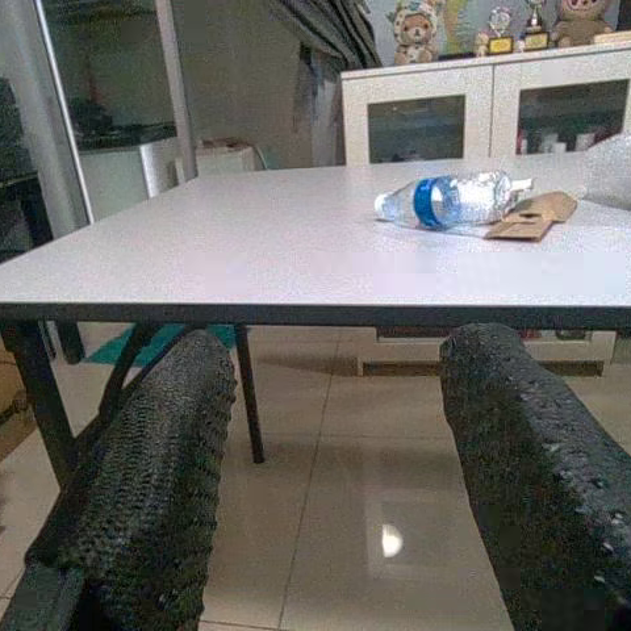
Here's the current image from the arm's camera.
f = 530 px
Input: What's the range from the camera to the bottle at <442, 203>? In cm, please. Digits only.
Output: 52.5
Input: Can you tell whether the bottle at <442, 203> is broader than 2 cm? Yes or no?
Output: Yes.
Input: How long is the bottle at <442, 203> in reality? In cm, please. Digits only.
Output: 15.1
